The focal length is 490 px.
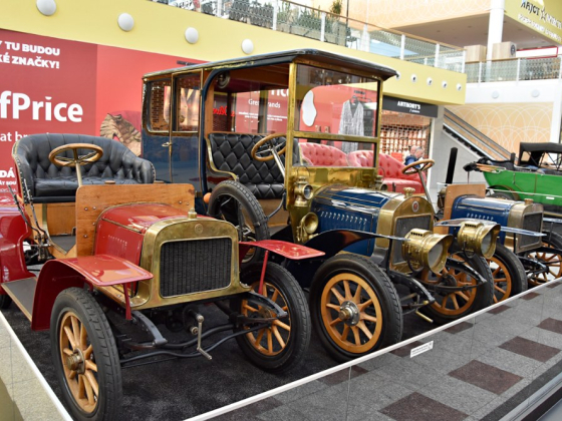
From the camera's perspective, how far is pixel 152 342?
2.25 metres

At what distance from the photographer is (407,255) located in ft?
10.6

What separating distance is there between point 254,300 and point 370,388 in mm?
1122

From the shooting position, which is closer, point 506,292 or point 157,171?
point 506,292

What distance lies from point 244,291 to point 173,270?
0.46m

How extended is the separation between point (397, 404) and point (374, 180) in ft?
8.45

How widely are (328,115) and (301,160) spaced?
1.55 feet

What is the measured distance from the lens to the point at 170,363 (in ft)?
9.79

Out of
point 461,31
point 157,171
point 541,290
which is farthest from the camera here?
point 461,31

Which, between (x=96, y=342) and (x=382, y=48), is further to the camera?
(x=382, y=48)

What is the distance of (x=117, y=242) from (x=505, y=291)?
319 centimetres

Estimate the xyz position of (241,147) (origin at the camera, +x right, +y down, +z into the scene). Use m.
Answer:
(-0.36, -0.56, 4.39)

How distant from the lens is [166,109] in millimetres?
4756

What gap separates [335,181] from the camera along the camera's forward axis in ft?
12.8

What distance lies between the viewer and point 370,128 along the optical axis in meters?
4.10

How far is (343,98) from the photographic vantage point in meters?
3.92

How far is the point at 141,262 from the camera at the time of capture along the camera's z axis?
2.42 m

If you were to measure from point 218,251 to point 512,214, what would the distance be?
2.88 meters

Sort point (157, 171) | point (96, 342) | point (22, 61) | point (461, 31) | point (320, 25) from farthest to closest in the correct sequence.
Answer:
1. point (461, 31)
2. point (320, 25)
3. point (22, 61)
4. point (157, 171)
5. point (96, 342)

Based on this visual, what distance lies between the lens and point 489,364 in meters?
2.35

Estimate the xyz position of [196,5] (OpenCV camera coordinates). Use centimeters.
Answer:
(-144, -349, 830)

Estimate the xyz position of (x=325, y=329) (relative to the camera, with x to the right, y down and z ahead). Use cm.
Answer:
(28, 75, 311)

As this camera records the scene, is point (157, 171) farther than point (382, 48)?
No
